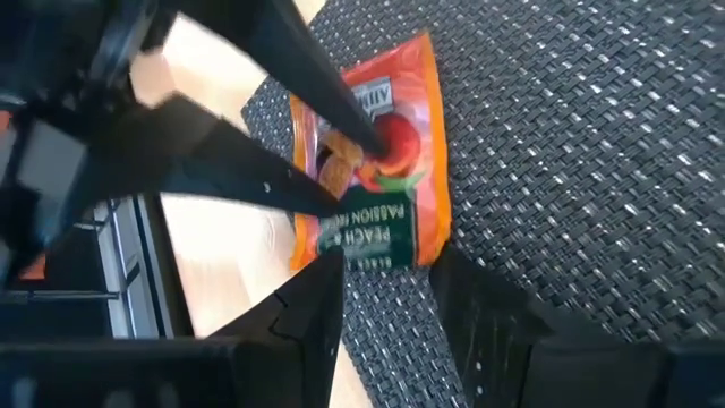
### hey which is further back, the spot at [214, 169] or the spot at [619, 274]
spot at [214, 169]

### Q: distance between the spot at [214, 169] and the spot at [595, 217] (millimetres)? Number only.
108

### In this picture, how far from the camera is the spot at [297, 247] (millimetres)? Number only.
140

### What depth does the camera see the spot at [589, 173] at (millimetres)? Number only.
90

### how far away is the spot at [380, 279] from the spot at [619, 274]
Give it in millimetres. Number only.
66

